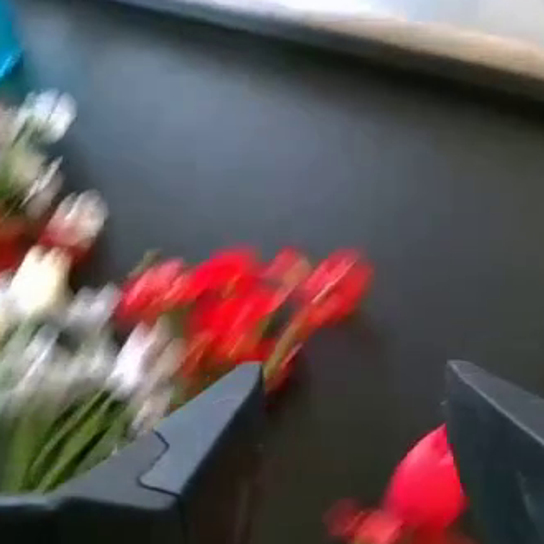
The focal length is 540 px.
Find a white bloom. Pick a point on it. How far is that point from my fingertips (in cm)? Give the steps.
Where the fingertips would meet: pixel (364, 383), depth ≈ 10.9 cm
White bloom: pixel (40, 281), depth ≈ 35.6 cm
Ahead = object depth − fingertip depth = 35.6 − 10.9 = 24.7 cm
Right of the fingertips ≈ -19.2 cm
Down from the fingertips ≈ -2.6 cm
Total distance = √(ahead² + right² + down²) = √(24.7² + (-19.2)² + (-2.6)²) = 31.4 cm
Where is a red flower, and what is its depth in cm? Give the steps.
Position in the image: (332, 290)
Opposite edges: (315, 269), (354, 309)
Apparent span = √((354 − 315)² + (309 − 269)²) = 56 px
Physical span ≈ 3.3 cm
Distance from the camera = focal length × physical span / apparent span = 540 × 3.3 / 56 = 31.8 cm
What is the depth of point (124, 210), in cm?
41.0
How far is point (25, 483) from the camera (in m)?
0.312
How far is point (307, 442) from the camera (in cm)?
30.5
